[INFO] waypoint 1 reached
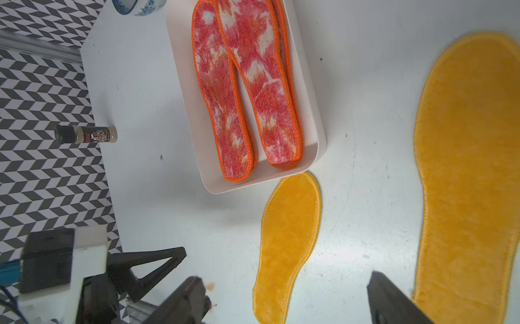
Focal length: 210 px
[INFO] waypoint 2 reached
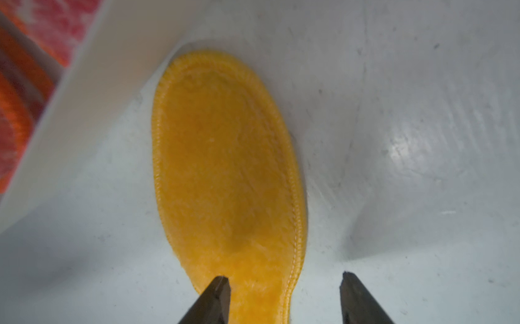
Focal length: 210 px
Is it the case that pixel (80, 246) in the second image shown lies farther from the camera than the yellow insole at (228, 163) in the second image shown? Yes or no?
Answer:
Yes.
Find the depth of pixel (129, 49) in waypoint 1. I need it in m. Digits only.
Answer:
0.473
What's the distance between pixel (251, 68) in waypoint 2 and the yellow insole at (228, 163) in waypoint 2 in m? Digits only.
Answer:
0.037
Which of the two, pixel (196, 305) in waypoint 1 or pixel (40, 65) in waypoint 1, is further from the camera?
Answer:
pixel (40, 65) in waypoint 1
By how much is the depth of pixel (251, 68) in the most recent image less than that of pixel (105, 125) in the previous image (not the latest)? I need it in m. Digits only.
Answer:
0.526
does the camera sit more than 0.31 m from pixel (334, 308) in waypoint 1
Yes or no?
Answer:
No.
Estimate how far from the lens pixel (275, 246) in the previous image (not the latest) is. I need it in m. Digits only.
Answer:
0.281
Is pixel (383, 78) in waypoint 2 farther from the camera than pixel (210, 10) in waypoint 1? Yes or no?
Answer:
No.
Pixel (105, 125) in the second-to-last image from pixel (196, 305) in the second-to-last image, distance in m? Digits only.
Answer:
0.666
